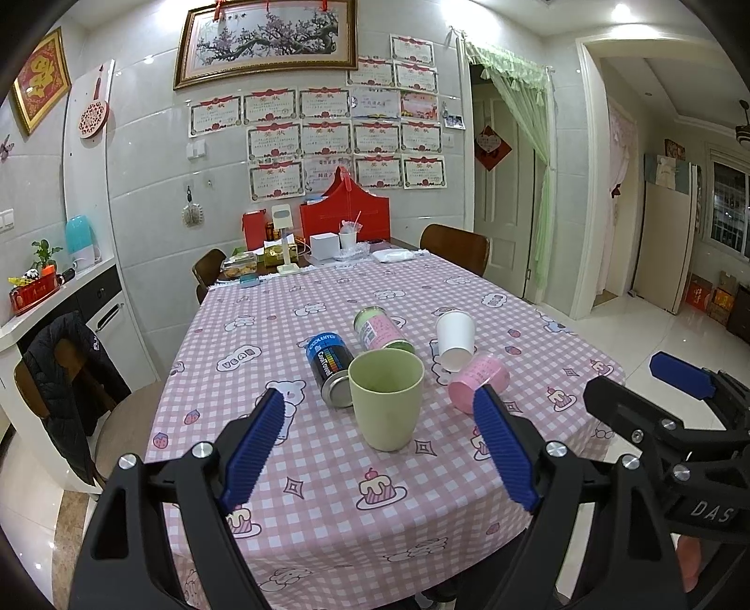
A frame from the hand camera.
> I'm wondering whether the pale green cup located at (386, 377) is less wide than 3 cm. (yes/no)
no
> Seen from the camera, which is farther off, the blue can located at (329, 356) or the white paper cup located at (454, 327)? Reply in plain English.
I think the white paper cup.
